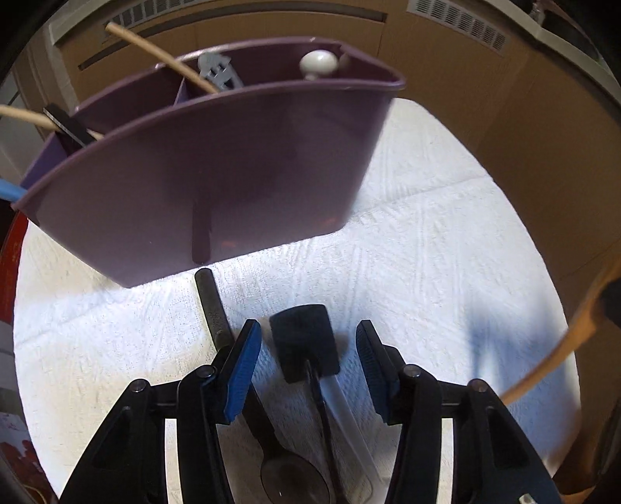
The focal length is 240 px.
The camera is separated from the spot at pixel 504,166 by 50.2 cm.
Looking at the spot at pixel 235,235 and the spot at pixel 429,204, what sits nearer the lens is the spot at pixel 235,235.
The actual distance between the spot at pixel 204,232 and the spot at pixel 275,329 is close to 6.3 cm.
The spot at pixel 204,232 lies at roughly 11.4 cm from the camera.
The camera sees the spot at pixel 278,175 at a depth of 9.8 cm.
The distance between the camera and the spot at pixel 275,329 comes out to 12.3 cm.
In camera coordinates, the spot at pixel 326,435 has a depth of 10.7 cm.
